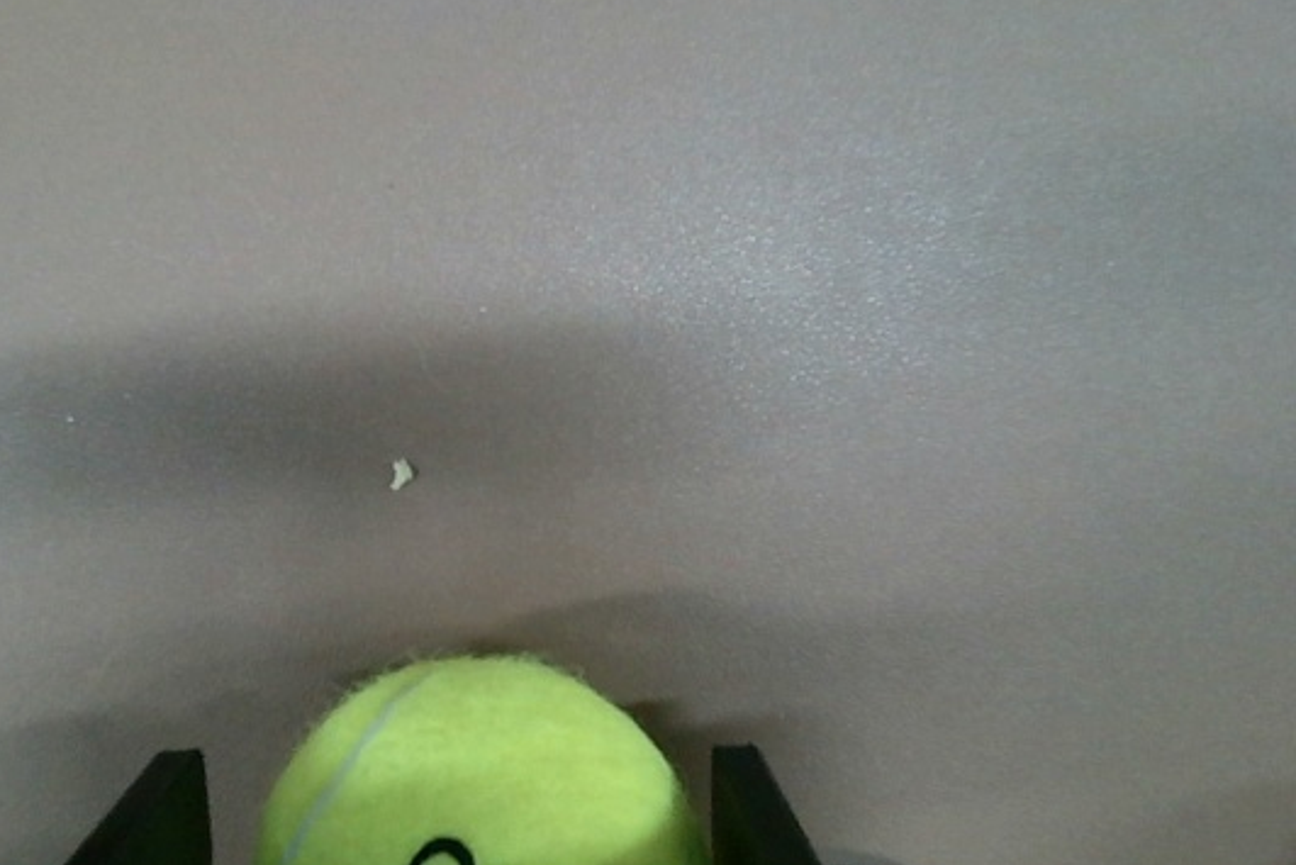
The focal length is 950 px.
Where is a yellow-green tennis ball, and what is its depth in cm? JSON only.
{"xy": [481, 841], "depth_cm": 12.1}
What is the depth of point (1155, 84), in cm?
16.0
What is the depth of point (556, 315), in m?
0.166
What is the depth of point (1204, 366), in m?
0.163
